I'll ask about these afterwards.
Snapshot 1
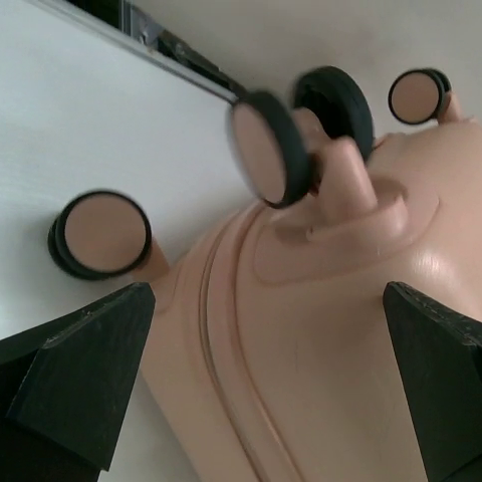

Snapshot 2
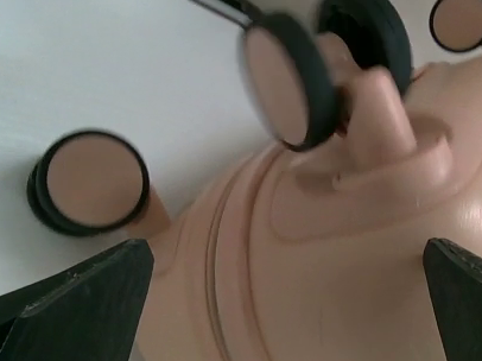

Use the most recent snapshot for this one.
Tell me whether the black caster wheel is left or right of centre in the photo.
Left
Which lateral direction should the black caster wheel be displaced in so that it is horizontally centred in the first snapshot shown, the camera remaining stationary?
Right
